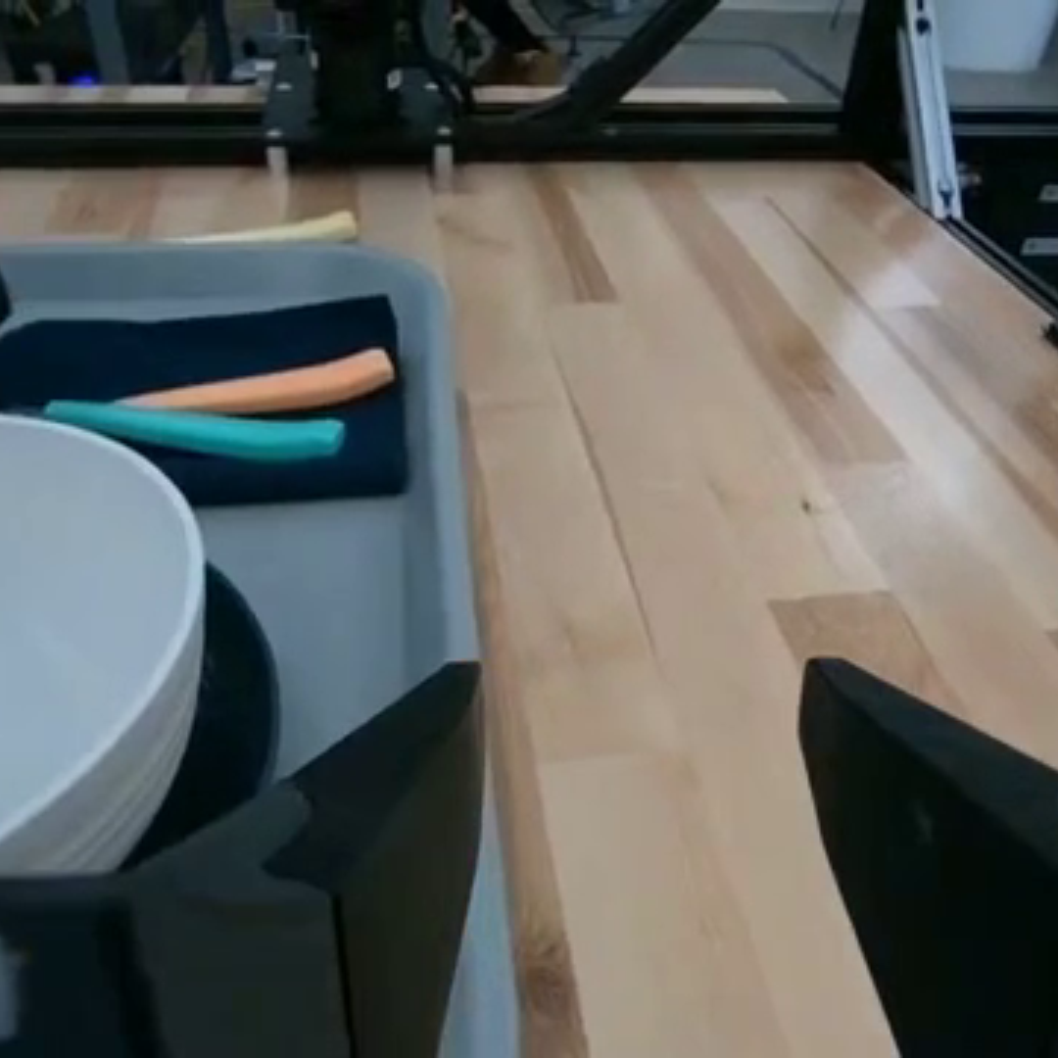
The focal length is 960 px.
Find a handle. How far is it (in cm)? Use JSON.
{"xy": [330, 383], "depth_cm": 37.7}
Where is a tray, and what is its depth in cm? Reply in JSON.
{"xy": [310, 556], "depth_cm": 32.7}
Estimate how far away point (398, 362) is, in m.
0.411
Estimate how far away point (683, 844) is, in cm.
24.9
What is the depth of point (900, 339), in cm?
48.0
